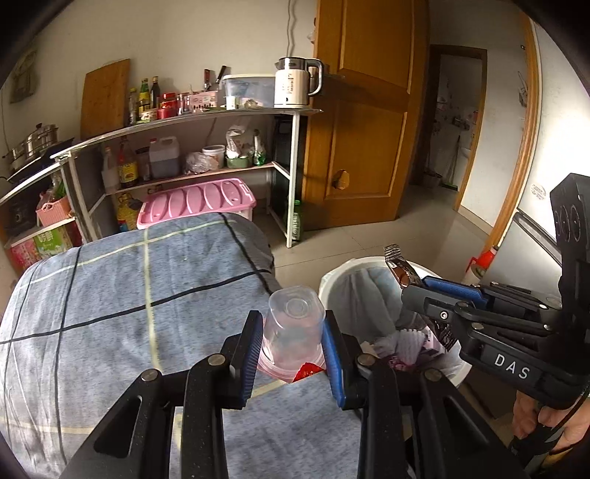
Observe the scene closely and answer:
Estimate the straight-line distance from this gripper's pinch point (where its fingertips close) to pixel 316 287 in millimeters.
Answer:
906

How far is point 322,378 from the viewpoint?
0.198 metres

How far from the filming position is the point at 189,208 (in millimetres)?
876

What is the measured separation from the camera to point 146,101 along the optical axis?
78.3 centimetres

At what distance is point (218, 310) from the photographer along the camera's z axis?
0.257m

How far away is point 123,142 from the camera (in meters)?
0.789

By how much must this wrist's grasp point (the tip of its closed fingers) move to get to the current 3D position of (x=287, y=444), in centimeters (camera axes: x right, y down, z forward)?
(-0.4, 12.4, 1.4)

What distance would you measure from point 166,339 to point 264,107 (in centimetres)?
98.3

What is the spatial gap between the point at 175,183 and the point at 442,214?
2283 millimetres

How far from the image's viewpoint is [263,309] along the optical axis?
264 millimetres

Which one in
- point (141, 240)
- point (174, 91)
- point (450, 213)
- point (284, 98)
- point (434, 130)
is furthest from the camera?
point (434, 130)

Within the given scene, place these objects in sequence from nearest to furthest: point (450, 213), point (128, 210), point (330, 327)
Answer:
point (330, 327)
point (128, 210)
point (450, 213)

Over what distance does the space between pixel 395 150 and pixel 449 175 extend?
8.098 feet

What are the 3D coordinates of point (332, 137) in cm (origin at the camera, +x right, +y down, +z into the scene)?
(20.9, -63.2, 105.8)

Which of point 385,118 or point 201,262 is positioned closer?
point 201,262

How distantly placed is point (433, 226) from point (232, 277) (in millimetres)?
1868

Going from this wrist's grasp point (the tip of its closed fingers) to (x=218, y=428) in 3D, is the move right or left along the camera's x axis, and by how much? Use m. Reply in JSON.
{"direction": "left", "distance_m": 0.019}

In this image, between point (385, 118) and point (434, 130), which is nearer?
point (385, 118)

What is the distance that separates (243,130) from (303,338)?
3.490 ft

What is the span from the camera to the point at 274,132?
117.7 cm

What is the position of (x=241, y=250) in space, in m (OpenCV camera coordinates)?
(-0.081, -0.011, 0.352)

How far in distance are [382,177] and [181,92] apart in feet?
4.316

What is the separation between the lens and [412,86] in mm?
946

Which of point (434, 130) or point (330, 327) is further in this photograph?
point (434, 130)

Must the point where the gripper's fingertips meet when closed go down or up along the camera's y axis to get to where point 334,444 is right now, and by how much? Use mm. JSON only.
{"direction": "down", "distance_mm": 127}

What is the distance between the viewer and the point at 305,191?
1.218m

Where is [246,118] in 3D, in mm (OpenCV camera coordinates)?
(-223, -678, 942)
